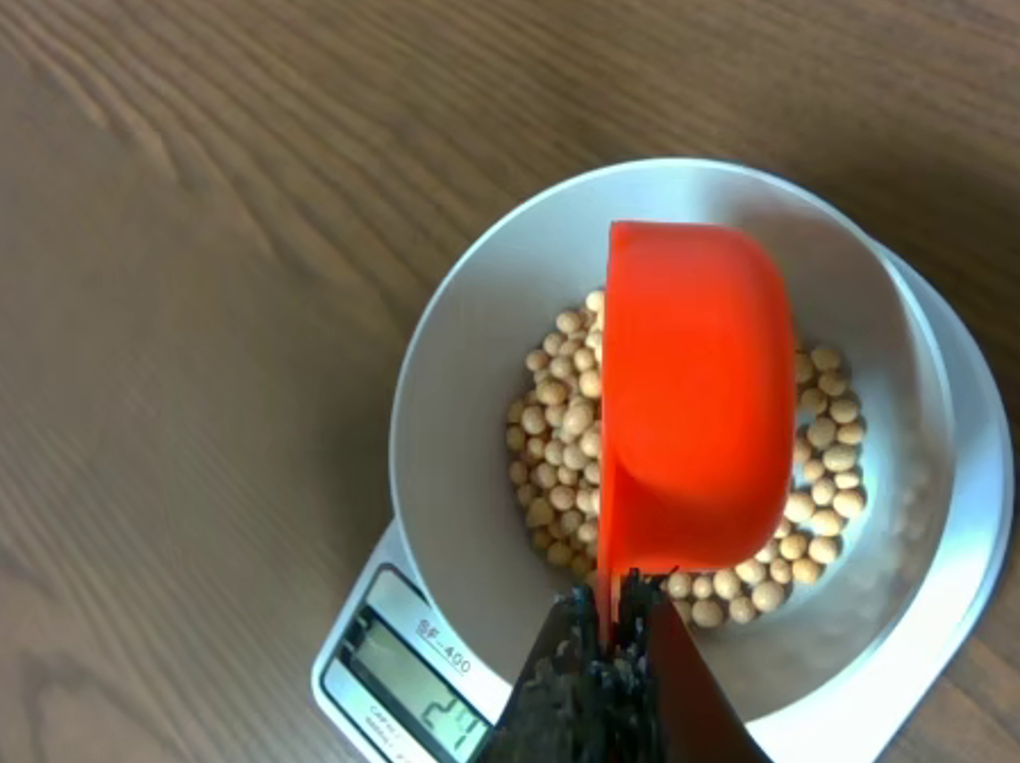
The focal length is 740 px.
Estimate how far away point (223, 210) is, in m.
0.32
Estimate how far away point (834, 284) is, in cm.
15.7
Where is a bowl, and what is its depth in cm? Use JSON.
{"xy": [534, 262], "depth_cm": 17.9}
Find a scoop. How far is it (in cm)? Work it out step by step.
Pixel: (696, 312)
Edges: (694, 568), (702, 225)
Span in pixels = sqrt((702 - 694)**2 + (568 - 225)**2) = 343 px
Actual span ~ 5.0 cm
Distance from the camera = focal length * actual span / span in pixels = 740 * 5.0 / 343 = 10.8 cm
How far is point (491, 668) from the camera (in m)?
0.15
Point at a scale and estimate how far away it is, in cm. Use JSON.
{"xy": [407, 693], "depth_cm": 23.8}
